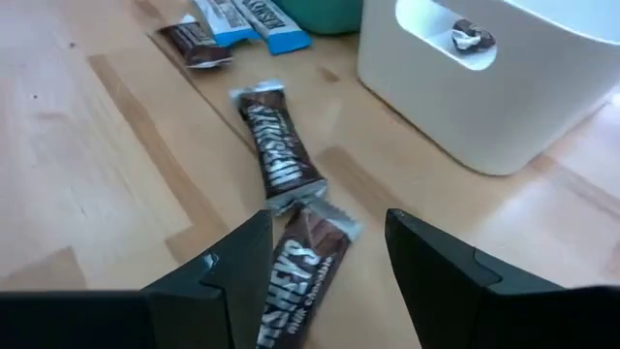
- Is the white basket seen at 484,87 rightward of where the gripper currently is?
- Yes.
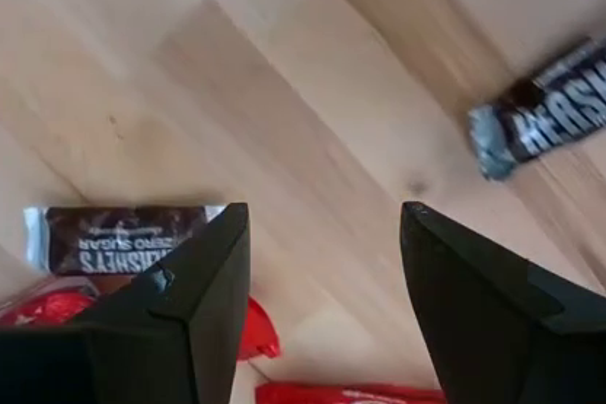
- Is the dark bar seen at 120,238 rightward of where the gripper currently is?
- No.
